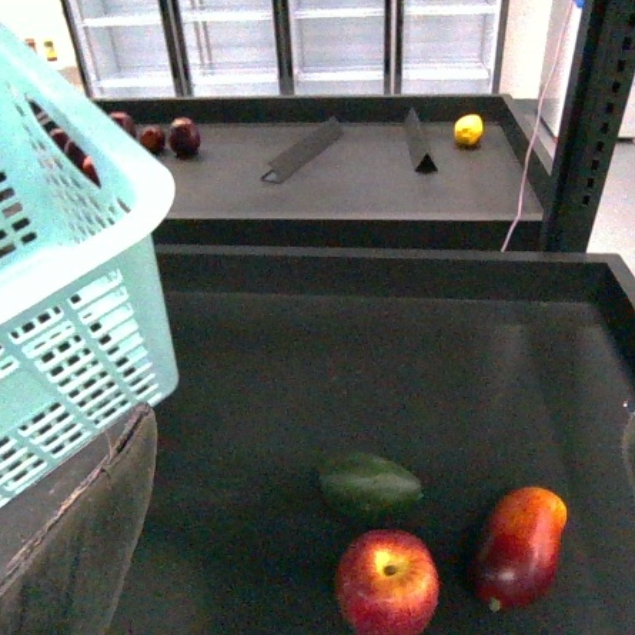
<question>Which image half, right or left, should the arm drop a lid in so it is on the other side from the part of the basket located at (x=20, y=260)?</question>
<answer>Right.</answer>
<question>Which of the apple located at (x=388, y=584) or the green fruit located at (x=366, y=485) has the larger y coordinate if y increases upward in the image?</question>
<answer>The green fruit.</answer>
